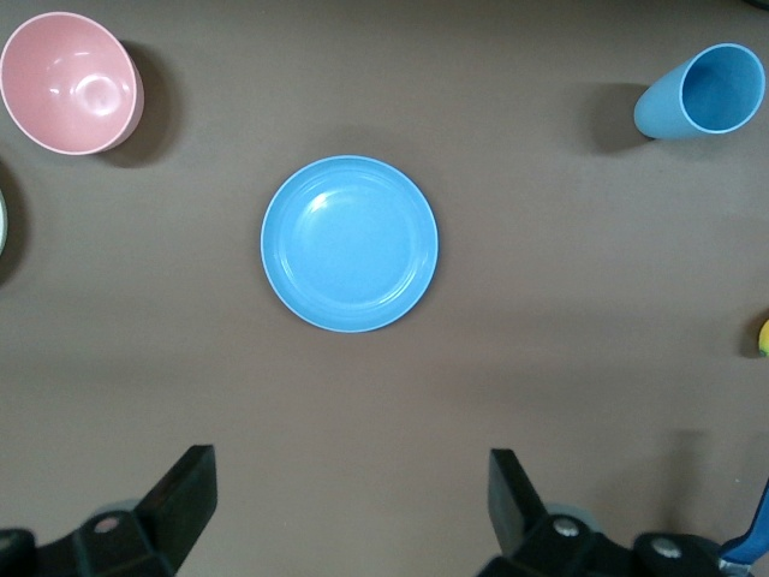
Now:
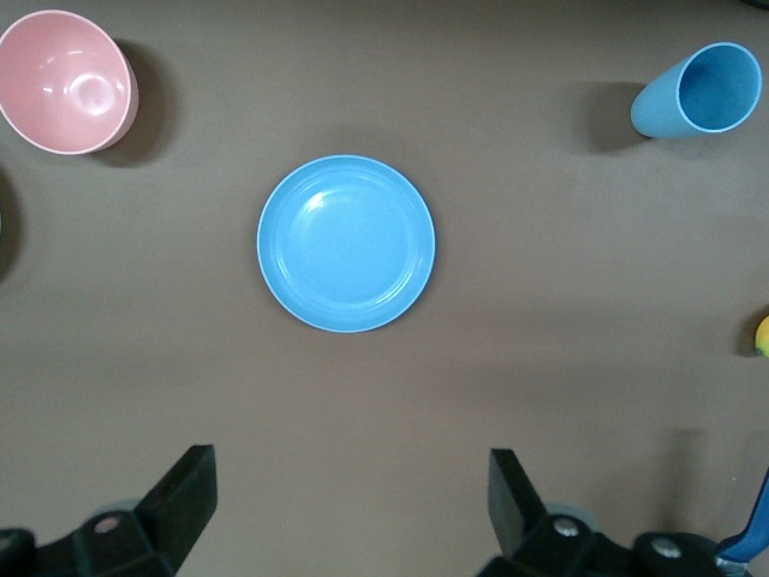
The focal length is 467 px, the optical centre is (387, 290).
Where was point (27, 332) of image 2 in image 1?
[32, 331]
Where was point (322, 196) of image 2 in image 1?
[326, 197]
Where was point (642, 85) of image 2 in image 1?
[645, 87]
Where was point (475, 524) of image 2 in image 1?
[477, 525]
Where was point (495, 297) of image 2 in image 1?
[498, 297]
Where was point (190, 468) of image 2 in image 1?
on the gripper
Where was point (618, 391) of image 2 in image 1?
[620, 392]
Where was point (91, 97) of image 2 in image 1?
[97, 98]
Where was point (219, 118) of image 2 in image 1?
[223, 119]
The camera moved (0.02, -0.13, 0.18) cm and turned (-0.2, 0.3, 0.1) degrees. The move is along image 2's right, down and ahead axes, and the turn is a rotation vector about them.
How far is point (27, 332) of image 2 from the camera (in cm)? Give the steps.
In image 1: (32, 331)
Lens distortion: small
Corrected for the turn = (32, 331) rotated by (0.2, -0.3, -0.1) degrees = (28, 330)
Parallax in y = 330 - 332 = -2 px, too small to triangulate
Estimated depth ≈ 55.7 cm
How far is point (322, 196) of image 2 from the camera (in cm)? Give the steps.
In image 1: (326, 197)
Lens distortion: small
Corrected for the turn = (326, 197) rotated by (0.2, -0.3, -0.1) degrees = (323, 195)
Parallax in x = 323 - 322 = 1 px, too small to triangulate
Estimated depth ≈ 52.7 cm
